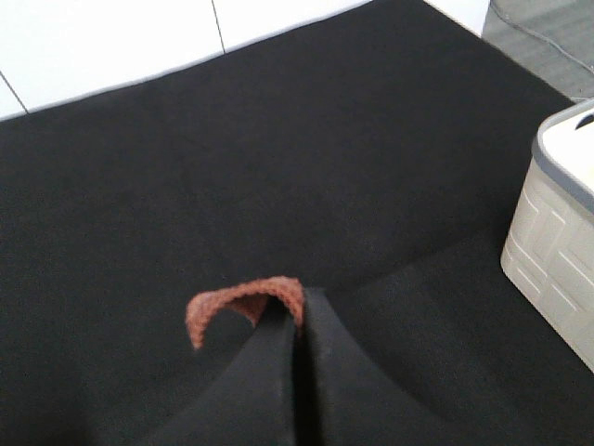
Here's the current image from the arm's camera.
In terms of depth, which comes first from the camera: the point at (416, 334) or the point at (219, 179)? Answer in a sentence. Out of the point at (416, 334) and the point at (219, 179), closest to the camera is the point at (416, 334).
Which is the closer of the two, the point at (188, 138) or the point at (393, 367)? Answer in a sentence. Looking at the point at (188, 138) and the point at (393, 367), what sits nearer the lens is the point at (393, 367).
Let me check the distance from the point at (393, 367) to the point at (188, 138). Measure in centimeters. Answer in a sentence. The point at (393, 367) and the point at (188, 138) are 48.5 centimeters apart.
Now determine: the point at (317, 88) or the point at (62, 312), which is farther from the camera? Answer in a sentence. Out of the point at (317, 88) and the point at (62, 312), the one further from the camera is the point at (317, 88).
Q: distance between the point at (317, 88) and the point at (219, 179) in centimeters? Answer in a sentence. The point at (317, 88) and the point at (219, 179) are 25.8 centimeters apart.
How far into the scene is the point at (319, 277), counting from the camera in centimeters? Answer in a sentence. Looking through the camera, the point at (319, 277) is about 57.7 centimeters away.
